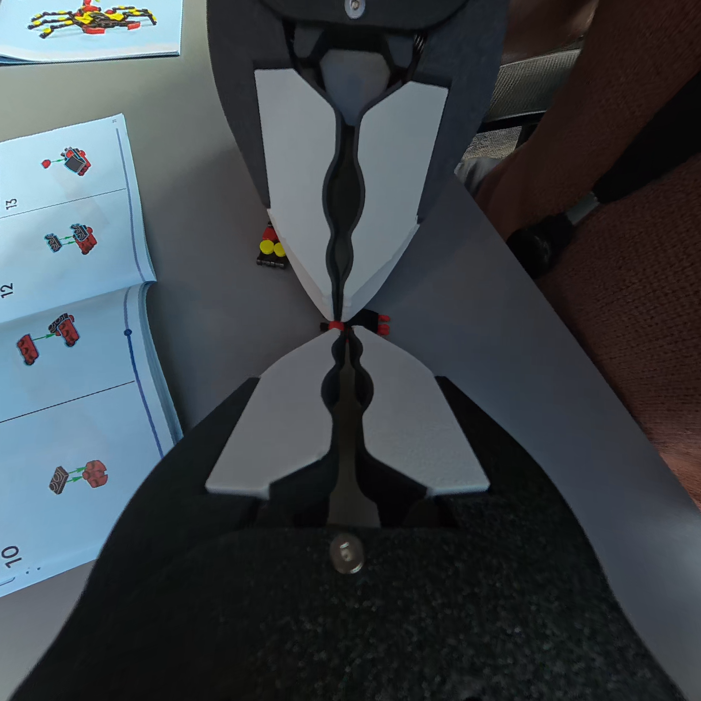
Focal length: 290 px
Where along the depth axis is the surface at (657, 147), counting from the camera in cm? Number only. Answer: 12.0
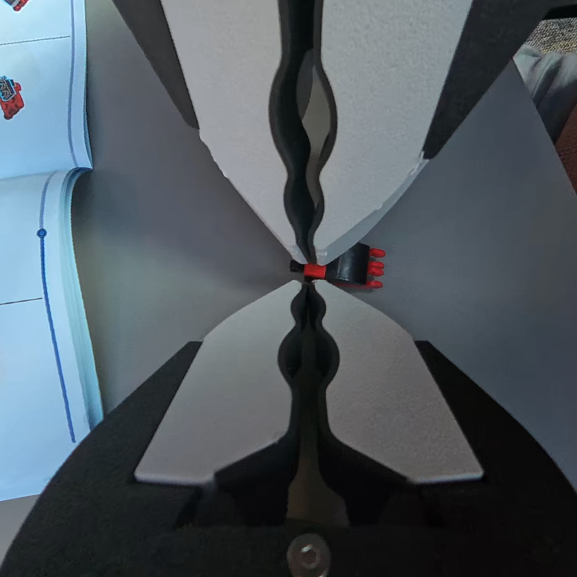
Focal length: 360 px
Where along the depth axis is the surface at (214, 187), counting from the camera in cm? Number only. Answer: 16.2
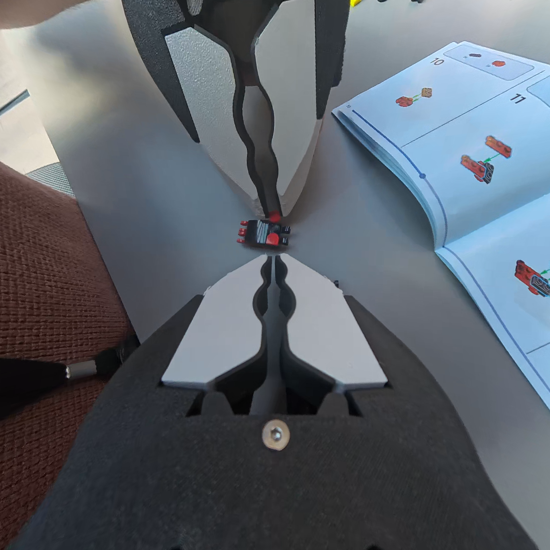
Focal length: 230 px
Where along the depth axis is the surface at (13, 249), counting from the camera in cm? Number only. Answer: 12.6
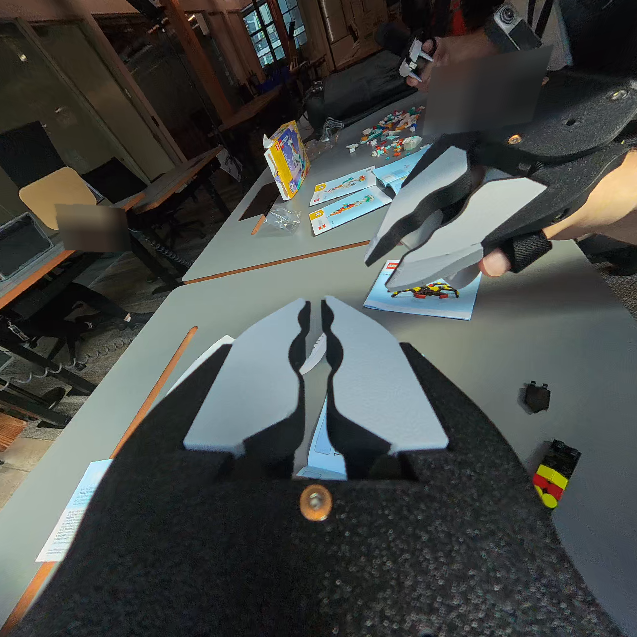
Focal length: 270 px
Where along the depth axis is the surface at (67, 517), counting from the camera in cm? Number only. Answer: 32.4
